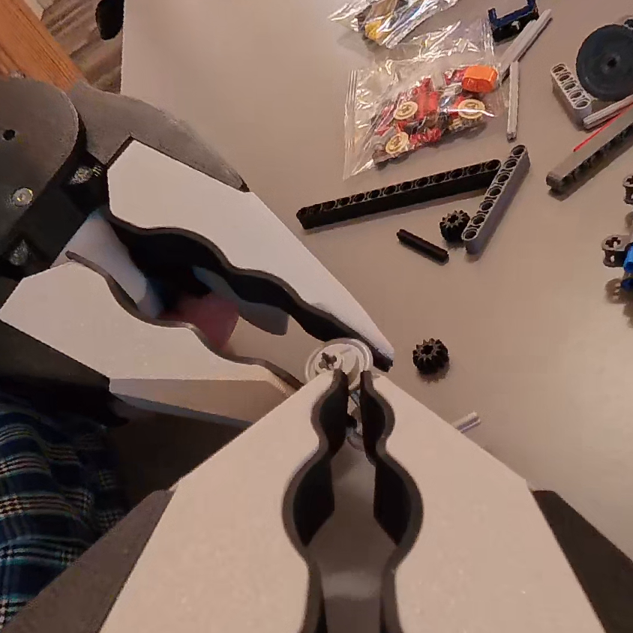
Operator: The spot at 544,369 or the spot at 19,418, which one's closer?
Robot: spot at 544,369
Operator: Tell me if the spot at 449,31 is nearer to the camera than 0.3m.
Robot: no
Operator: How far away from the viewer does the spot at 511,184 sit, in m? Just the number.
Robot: 0.266
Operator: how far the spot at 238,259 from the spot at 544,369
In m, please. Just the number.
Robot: 0.109
